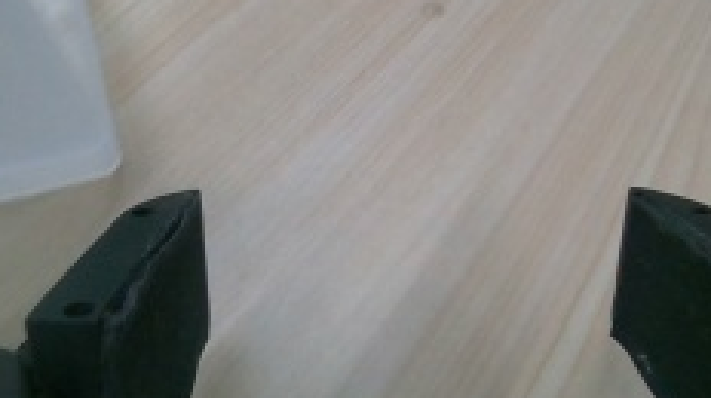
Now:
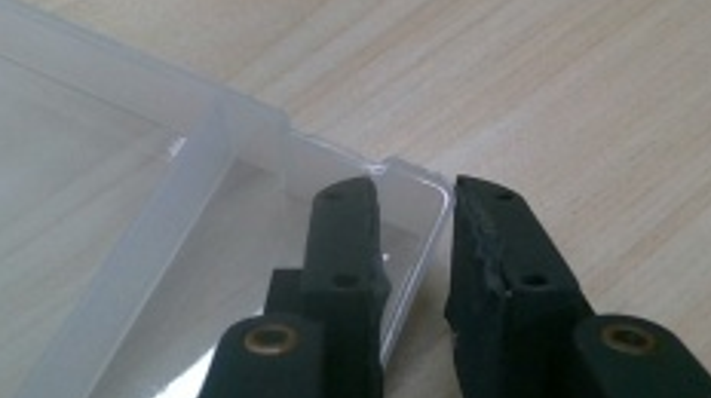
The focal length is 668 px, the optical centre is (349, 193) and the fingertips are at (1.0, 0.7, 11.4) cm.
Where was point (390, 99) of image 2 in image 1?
[150, 6]
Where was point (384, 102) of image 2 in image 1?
[146, 8]
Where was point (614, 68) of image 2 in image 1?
out of view
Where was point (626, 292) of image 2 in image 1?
[354, 108]
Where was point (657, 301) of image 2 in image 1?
[379, 110]
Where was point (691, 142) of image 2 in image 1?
out of view
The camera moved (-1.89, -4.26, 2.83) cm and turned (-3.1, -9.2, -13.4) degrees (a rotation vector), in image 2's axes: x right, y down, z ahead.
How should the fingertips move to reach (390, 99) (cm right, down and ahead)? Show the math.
Match in image 1: (150, 6)
Lens distortion: small
Without the rotation = (150, 6) rotated by (3.1, 9.2, 13.4) degrees = (311, -56)
Disparity in y = -56 − 99 = -155 px
Pixels from centre = -56 − 193 = -249 px
Depth = (focal length × move down − pixels from centre × move ahead) / disparity = (668 × (-4.26) − (-249) × 2.83) / (-155) = (-2845.68 − (-704.67)) / (-155) = -2141.01 / (-155) = 13.8 cm
Right of the camera = (x − centre x) × depth / focal length = (390 − 349) × 13.8 / 668 = 0.8 cm
Down from the camera = (y − centre y) × depth / focal length = (99 − 193) × 13.8 / 668 = -1.9 cm
Offset = (right, down, depth) − fingertips = (0.8, -1.9, 13.8) − (1.0, 0.7, 11.4) = (-0.2, -2.6, 2.4) cm
Would closing now pinch that exact spot? no
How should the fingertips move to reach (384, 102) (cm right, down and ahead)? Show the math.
Match in image 1: (146, 8)
Lens distortion: small
Without the rotation = (146, 8) rotated by (3.1, 9.2, 13.4) degrees = (306, -55)
Disparity in y = -55 − 102 = -157 px
Pixels from centre = -55 − 193 = -248 px
Depth = (focal length × move down − pixels from centre × move ahead) / disparity = (668 × (-4.26) − (-248) × 2.83) / (-157) = (-2845.68 − (-701.84)) / (-157) = -2143.84 / (-157) = 13.7 cm
Right of the camera = (x − centre x) × depth / focal length = (384 − 349) × 13.7 / 668 = 0.7 cm
Down from the camera = (y − centre y) × depth / focal length = (102 − 193) × 13.7 / 668 = -1.9 cm
Offset = (right, down, depth) − fingertips = (0.7, -1.9, 13.7) − (1.0, 0.7, 11.4) = (-0.3, -2.6, 2.3) cm
Would closing now pinch that exact spot? no
